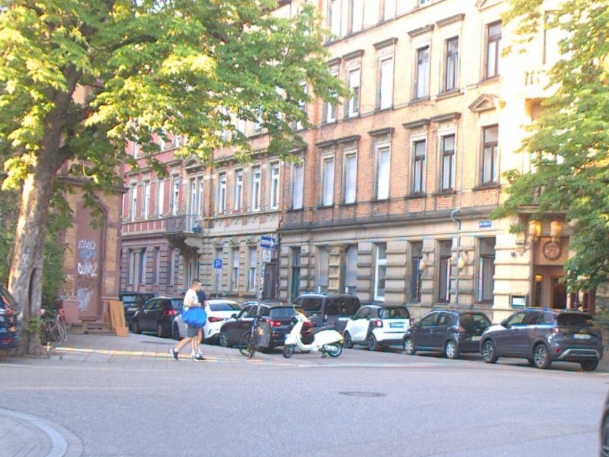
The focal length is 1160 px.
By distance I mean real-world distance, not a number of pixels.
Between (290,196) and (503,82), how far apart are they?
16584mm

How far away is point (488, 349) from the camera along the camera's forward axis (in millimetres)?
33352

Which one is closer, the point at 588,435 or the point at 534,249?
the point at 588,435

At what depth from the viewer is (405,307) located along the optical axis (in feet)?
130

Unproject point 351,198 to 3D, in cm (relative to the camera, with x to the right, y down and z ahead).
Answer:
(200, -122, 4941)

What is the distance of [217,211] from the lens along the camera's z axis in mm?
62404

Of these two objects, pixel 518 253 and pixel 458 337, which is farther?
pixel 518 253

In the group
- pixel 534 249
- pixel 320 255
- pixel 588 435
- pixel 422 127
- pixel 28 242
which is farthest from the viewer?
pixel 320 255

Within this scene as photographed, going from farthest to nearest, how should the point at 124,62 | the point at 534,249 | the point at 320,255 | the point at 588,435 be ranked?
the point at 320,255, the point at 534,249, the point at 124,62, the point at 588,435

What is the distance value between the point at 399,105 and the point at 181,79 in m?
22.3

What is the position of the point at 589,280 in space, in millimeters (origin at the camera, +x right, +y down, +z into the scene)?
(8387, 1450, 34031)

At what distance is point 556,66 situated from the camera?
31.5 meters

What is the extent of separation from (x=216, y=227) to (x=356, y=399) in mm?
45638

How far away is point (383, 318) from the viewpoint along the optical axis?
39.4 metres

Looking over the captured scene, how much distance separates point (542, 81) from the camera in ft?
123

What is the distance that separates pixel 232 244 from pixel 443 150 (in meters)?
19.8

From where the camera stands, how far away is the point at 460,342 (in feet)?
116

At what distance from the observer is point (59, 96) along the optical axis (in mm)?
25647

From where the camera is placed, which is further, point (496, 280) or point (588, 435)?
point (496, 280)

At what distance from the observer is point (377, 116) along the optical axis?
47.5 metres

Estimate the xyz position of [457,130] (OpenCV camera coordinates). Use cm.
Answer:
(553, -336, 4206)

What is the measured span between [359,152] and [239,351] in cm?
1859

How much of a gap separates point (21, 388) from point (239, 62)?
9659mm
